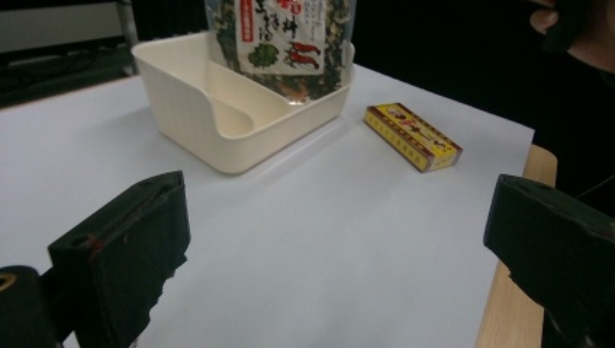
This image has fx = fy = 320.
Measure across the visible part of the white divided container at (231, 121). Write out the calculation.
Physical span ≈ 22.6 cm
Edge pixels: (149, 96), (339, 112)
Apparent span = sqrt((339 - 149)^2 + (112 - 96)^2) = 191 px
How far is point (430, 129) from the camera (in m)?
0.398
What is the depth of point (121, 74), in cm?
179.5
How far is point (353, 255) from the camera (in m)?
0.259
